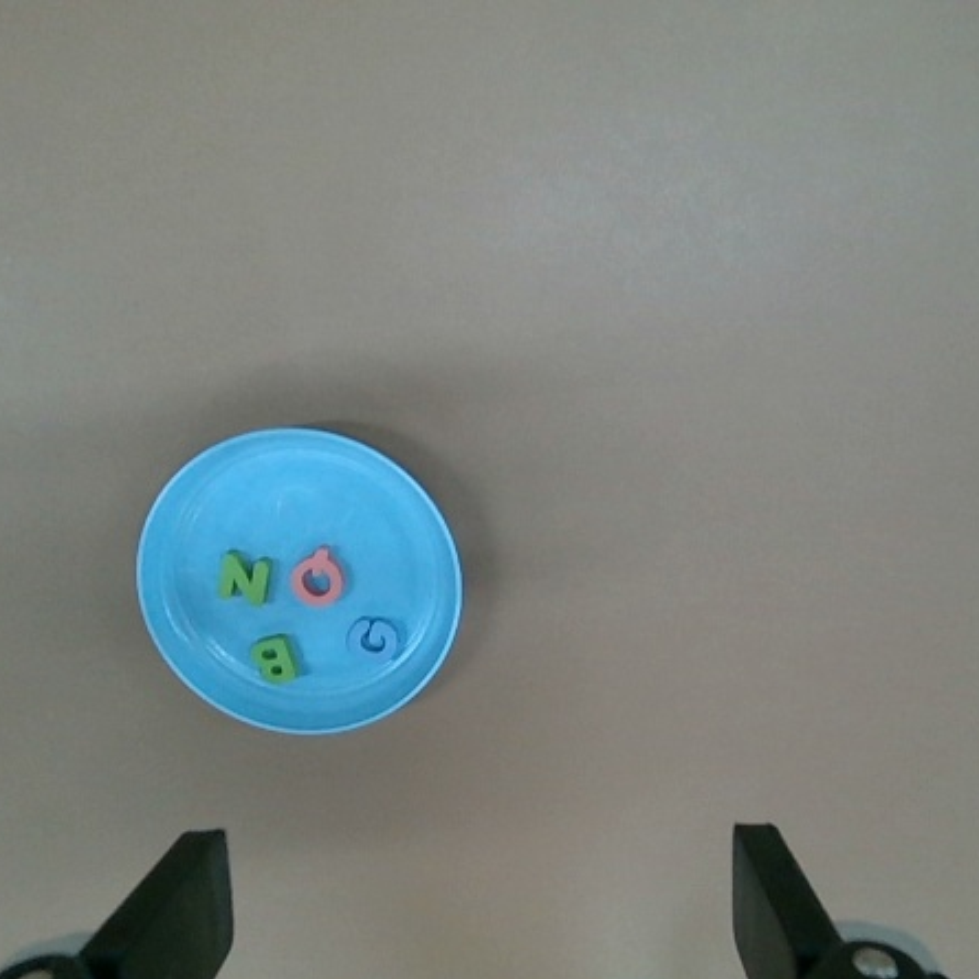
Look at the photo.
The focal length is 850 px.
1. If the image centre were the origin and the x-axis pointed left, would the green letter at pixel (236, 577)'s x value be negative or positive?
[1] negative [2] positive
2
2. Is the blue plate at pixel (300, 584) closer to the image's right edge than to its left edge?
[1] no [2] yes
1
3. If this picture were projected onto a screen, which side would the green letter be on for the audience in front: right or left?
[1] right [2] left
2
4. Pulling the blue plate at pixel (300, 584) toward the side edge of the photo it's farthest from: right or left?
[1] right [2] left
1
